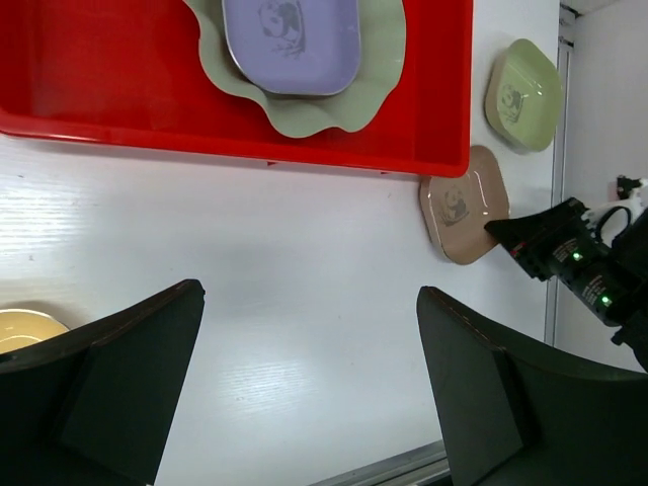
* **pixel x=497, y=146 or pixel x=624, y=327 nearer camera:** Pixel x=624, y=327
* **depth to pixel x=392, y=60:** 40.8 cm
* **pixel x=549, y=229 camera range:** 47.1 cm
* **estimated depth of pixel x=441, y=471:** 55.8 cm
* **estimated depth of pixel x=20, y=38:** 28.7 cm
